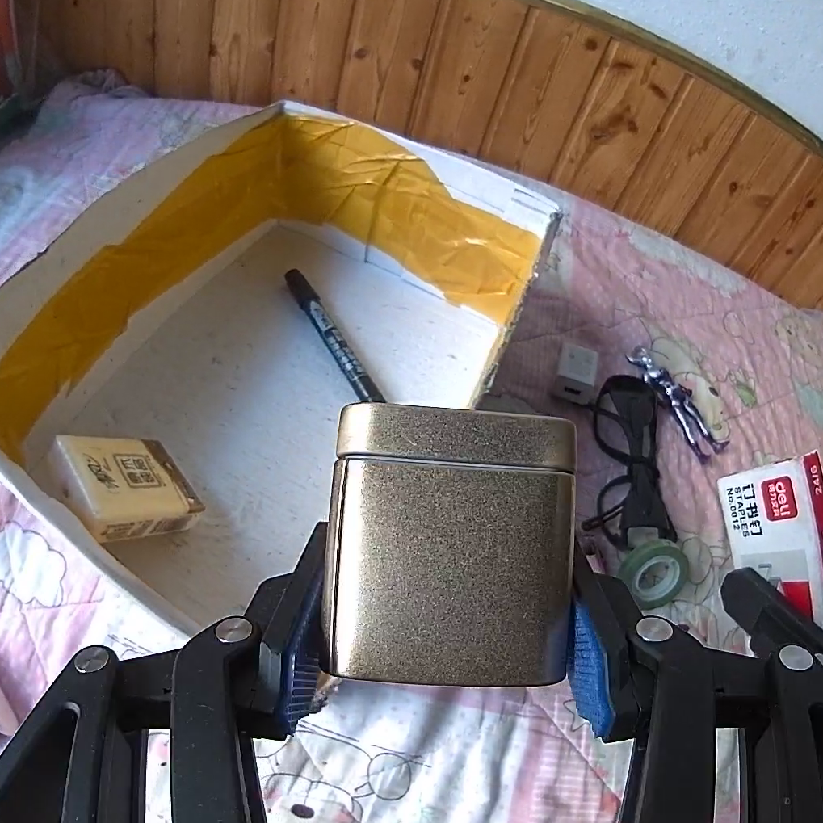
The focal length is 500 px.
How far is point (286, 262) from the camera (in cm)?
37.2
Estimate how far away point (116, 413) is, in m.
0.268
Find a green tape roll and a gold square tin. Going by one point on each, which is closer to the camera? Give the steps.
Green tape roll: pixel (656, 573), depth ~ 27.9 cm
Gold square tin: pixel (451, 540), depth ~ 9.0 cm
Comparison: 9.0 < 27.9
Closer to the camera: gold square tin
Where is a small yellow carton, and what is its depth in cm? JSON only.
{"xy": [123, 488], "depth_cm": 19.7}
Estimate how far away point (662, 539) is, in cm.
27.9
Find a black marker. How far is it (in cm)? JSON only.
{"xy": [333, 343], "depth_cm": 32.5}
